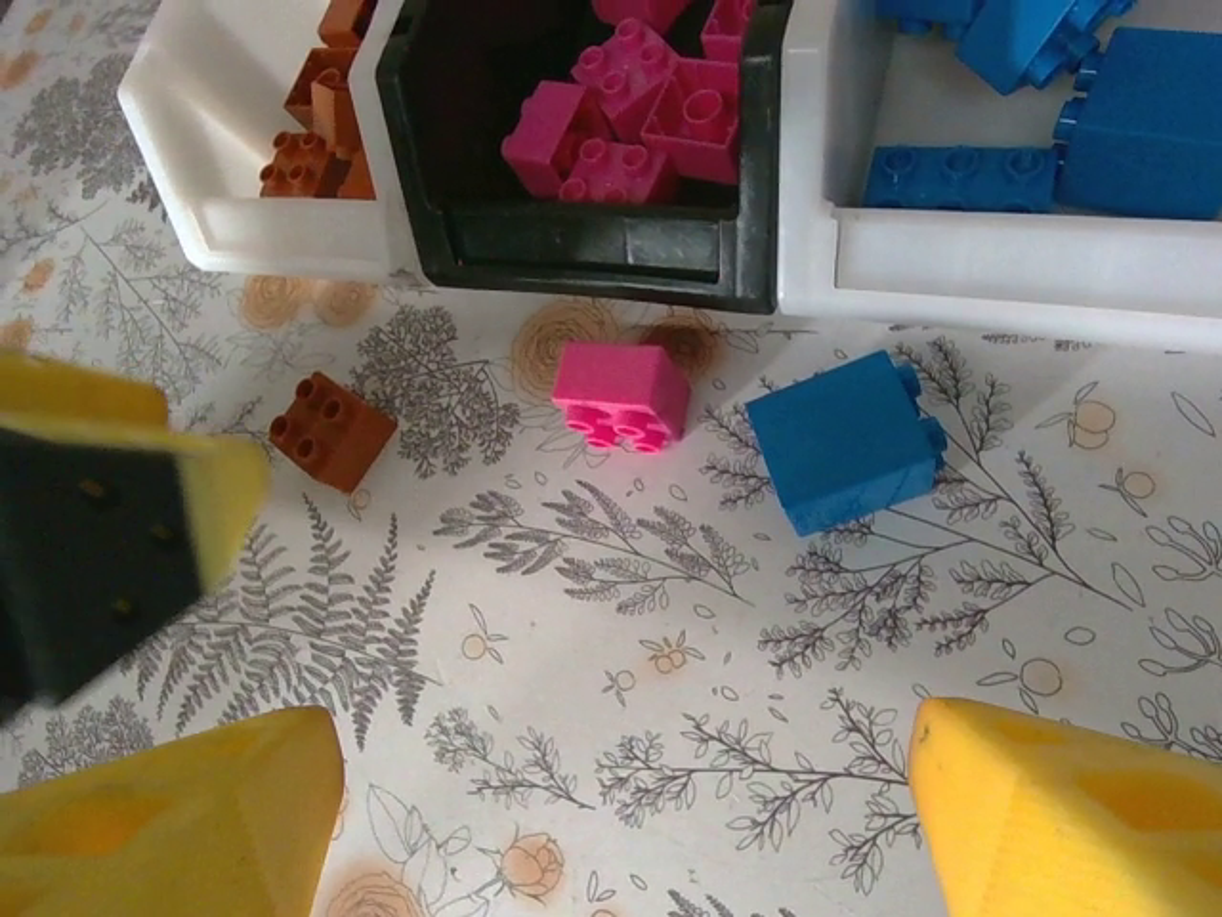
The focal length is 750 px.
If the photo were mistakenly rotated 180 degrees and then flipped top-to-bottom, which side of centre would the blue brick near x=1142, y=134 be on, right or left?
left
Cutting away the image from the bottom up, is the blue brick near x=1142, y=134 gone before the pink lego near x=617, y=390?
no
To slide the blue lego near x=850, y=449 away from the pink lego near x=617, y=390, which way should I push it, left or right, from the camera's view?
right
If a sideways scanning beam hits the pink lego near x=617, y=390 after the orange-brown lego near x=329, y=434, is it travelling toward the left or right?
right
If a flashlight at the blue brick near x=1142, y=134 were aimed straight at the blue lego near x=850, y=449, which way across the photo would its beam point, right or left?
left
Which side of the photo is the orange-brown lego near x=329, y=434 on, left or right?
left
